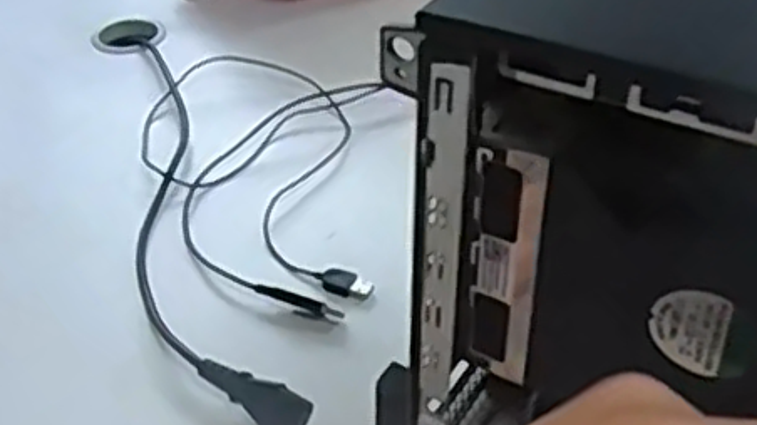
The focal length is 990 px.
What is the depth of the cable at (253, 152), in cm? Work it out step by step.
Edges: (266, 60), (266, 300)
True size ~ 17.4 cm
Size in pixels = 300 - 60 = 240 px
Distance from the camera = focal length * true size / size in pixels = 990 * 17.4 / 240 = 71.8 cm
